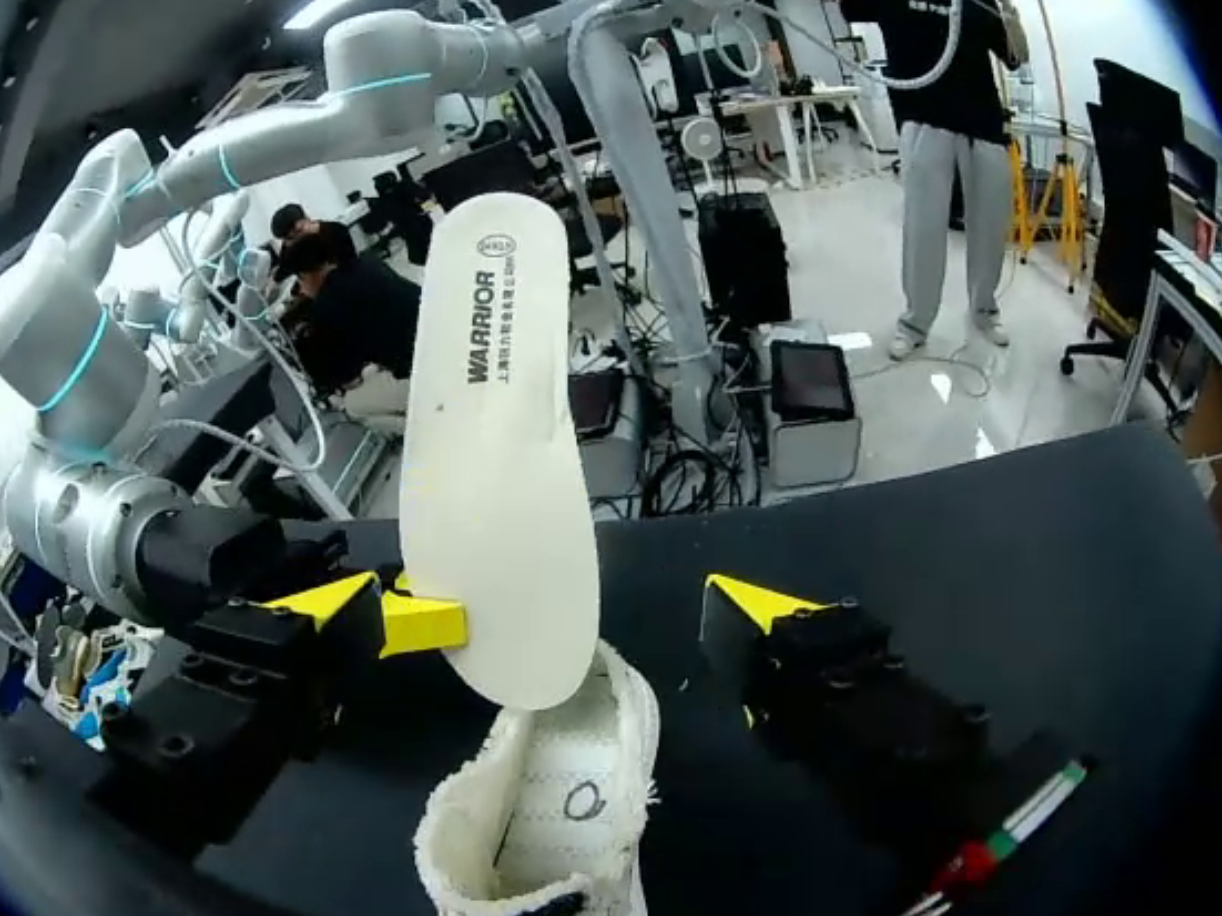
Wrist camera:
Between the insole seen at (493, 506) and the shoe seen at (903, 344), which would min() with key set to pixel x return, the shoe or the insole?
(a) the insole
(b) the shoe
(a)
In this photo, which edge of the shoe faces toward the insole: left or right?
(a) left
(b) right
(a)
